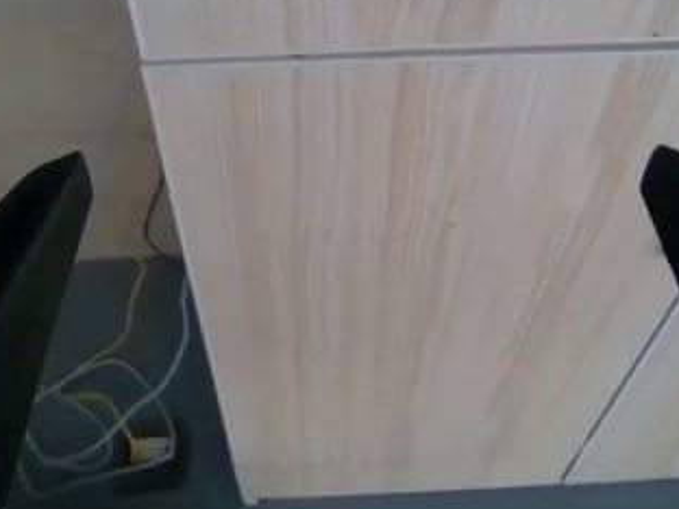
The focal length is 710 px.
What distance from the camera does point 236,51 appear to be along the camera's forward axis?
1.494 ft

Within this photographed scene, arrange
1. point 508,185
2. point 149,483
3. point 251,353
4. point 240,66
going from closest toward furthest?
point 240,66
point 508,185
point 251,353
point 149,483

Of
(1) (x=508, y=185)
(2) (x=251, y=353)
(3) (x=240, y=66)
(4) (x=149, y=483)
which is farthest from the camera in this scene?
(4) (x=149, y=483)

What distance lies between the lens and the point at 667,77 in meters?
0.52

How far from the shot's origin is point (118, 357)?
1.19 metres

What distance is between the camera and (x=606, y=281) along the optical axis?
766mm

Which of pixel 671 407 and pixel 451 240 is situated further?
pixel 671 407

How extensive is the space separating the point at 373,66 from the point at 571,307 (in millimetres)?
447

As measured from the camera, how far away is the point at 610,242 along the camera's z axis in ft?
2.31

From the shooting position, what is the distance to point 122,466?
3.663 feet

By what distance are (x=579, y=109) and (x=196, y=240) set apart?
334mm

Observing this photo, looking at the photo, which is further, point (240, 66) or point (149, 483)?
point (149, 483)

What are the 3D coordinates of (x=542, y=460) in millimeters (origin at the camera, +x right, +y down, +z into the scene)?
(336, 340, 1222)

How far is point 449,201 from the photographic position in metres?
0.62

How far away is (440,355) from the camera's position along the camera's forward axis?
88.0 cm

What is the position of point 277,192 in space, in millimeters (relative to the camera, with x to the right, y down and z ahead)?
(-51, -51, 585)

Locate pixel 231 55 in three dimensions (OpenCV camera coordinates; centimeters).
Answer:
(-7.1, -13.0, 45.9)

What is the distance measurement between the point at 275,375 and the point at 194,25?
0.51m

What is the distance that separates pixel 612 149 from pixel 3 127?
3.105 feet

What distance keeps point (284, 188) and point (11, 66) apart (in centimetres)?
66.8

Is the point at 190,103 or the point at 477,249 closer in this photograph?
the point at 190,103

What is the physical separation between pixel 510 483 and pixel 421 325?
456 mm

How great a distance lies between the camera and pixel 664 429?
3.285ft
